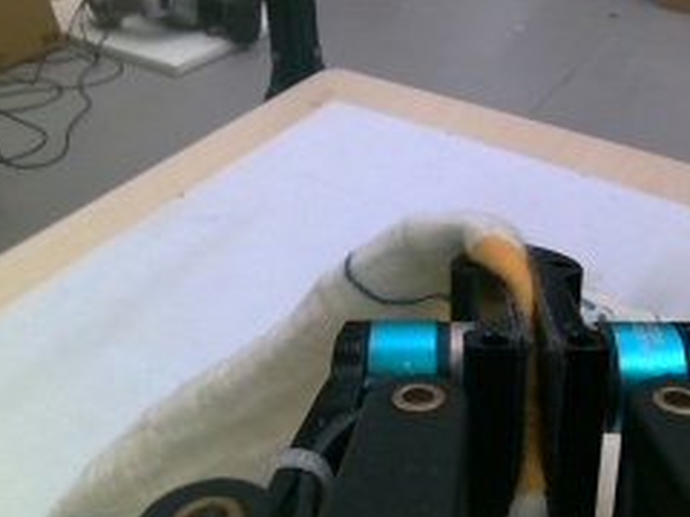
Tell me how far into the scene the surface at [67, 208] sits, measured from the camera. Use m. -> 1.641 m.
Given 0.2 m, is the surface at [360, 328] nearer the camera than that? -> Yes.
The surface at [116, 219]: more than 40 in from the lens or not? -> No.
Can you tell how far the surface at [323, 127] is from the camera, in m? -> 0.578 m.
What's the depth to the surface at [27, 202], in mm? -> 1671 mm.
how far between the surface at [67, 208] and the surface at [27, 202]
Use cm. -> 10.8 cm.
